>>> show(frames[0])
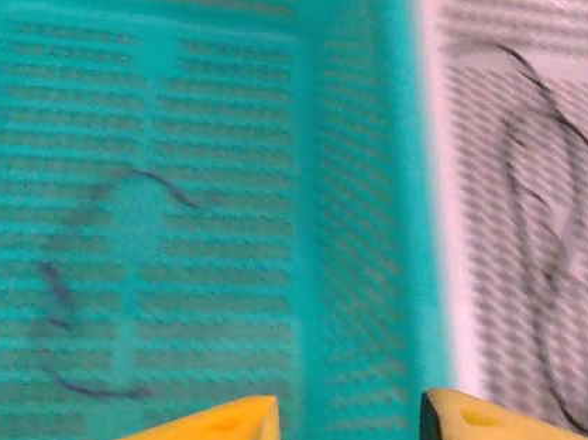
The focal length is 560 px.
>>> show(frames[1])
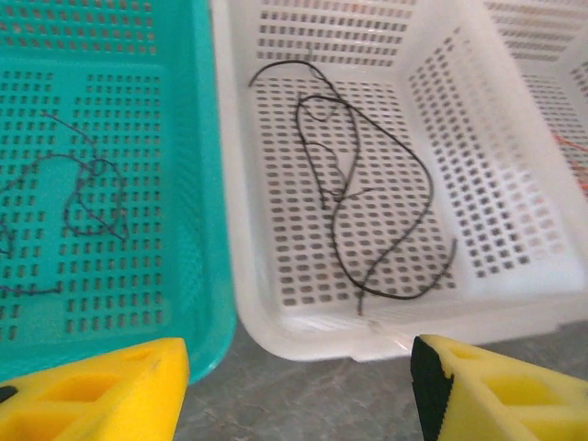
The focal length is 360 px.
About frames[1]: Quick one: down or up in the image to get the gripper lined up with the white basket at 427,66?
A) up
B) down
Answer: A) up
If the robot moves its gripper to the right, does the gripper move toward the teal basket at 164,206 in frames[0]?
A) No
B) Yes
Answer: A) No
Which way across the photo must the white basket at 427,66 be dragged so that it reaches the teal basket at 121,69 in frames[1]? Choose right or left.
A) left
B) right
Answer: A) left
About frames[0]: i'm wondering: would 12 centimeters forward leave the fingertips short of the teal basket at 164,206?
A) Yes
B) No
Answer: A) Yes
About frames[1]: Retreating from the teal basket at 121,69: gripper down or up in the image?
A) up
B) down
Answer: B) down
